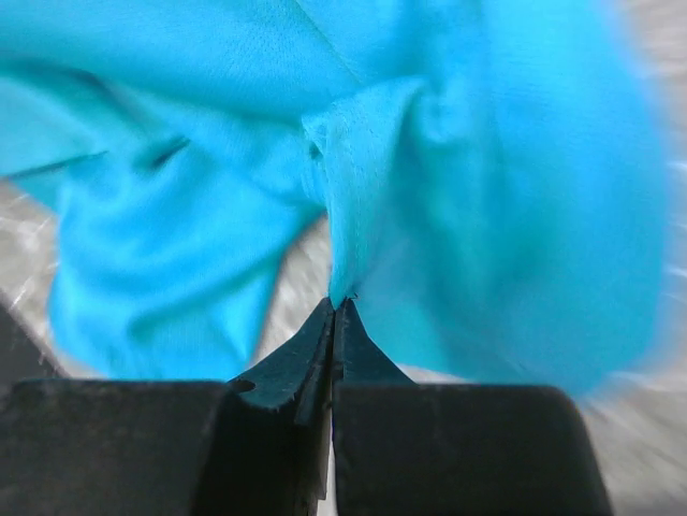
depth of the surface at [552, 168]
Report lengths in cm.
17.3 centimeters
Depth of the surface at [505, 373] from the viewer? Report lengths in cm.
22.0 centimeters
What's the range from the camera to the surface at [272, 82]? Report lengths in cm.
14.9 centimeters
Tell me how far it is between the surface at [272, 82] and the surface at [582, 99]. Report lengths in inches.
4.6 inches
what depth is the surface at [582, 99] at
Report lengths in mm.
162 millimeters
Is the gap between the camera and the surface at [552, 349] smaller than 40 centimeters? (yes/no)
yes
